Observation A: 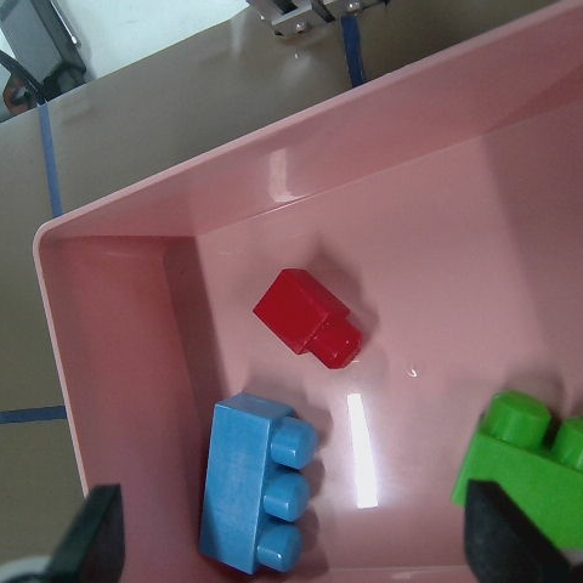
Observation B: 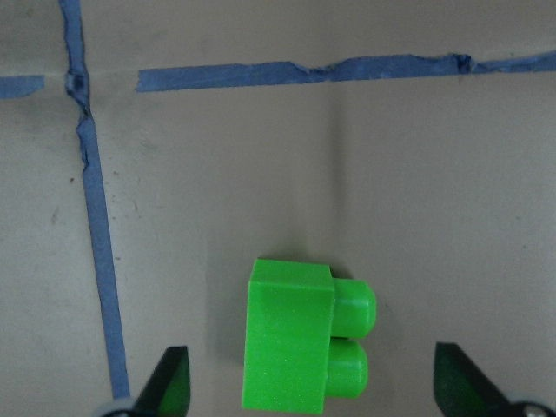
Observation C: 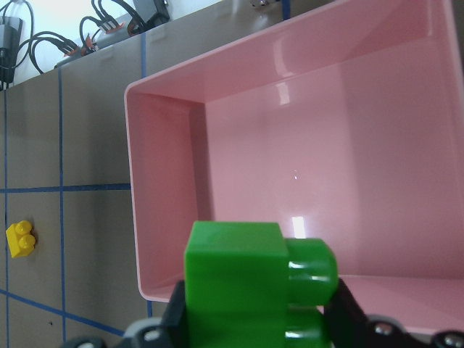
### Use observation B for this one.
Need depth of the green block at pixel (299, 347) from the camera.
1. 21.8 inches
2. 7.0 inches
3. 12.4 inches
2.

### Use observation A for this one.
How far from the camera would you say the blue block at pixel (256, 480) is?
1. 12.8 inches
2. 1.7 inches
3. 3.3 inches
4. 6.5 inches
1.

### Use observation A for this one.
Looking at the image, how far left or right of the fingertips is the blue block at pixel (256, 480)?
0.3 inches to the left

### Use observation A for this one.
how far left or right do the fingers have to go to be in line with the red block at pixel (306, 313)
0.7 inches to the right

